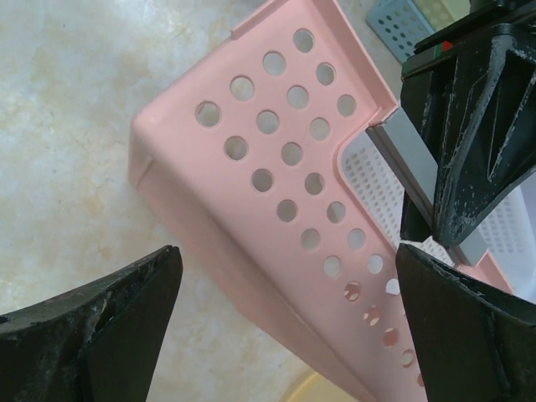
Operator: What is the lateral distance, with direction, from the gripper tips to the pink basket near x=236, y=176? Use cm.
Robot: For the pink basket near x=236, y=176: 2 cm left.
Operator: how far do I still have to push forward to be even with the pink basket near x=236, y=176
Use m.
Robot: Looks like 0.01 m.
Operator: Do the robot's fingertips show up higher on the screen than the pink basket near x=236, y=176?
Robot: No.
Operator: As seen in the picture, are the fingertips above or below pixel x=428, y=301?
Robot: The fingertips appear above pixel x=428, y=301 in the picture.
